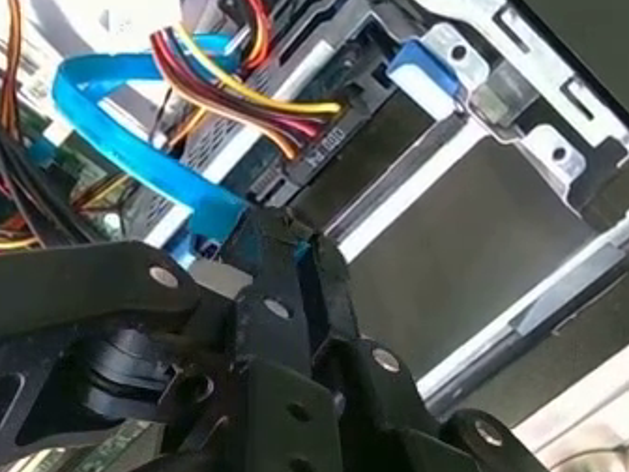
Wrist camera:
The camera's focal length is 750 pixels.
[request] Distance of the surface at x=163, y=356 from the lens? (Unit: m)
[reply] 0.105m
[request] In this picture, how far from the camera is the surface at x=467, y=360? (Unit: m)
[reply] 0.201m
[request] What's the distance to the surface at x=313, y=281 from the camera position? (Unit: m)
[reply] 0.146m
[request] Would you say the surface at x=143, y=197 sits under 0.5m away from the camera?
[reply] yes
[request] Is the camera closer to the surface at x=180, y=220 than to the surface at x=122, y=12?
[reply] yes
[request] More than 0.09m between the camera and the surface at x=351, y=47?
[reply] yes
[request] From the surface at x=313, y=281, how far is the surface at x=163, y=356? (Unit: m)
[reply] 0.046m
